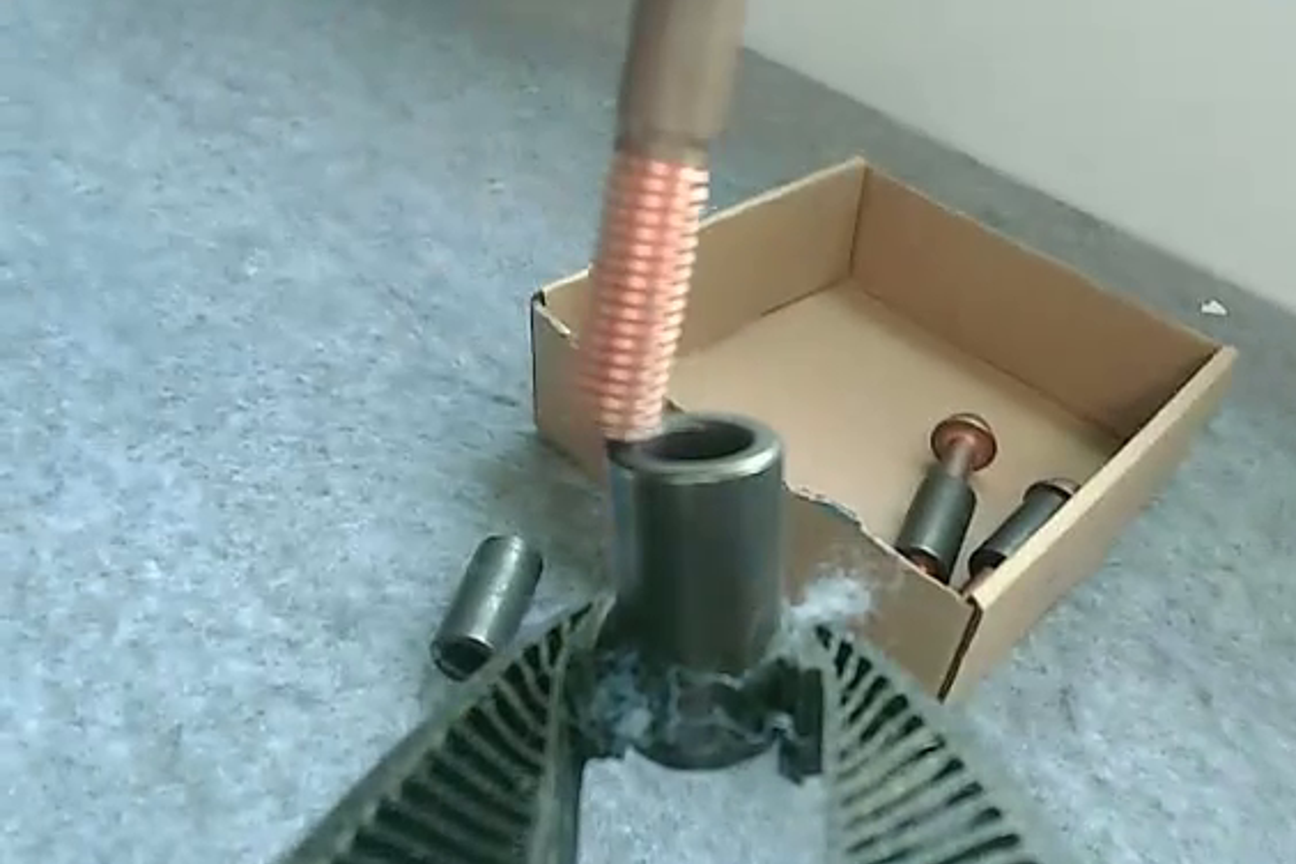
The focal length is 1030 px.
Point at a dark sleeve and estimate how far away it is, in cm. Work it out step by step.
Position in the image: (695, 534)
Endpoints: (696, 414), (696, 669)
Span in the image = 669 - 414 = 255 px
True span: about 2.5 cm
Distance from the camera = focal length * true span / span in the image = 1030 * 2.5 / 255 = 10.1 cm
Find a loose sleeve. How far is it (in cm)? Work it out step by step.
Position in the image: (488, 605)
Endpoints: (455, 678), (521, 536)
Span in the image = sqrt((521 - 455)^2 + (678 - 536)^2) = 157 px
True span: about 3.8 cm
Distance from the camera = focal length * true span / span in the image = 1030 * 3.8 / 157 = 24.9 cm
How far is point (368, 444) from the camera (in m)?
0.308
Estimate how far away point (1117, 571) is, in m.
0.310
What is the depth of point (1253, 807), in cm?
25.2
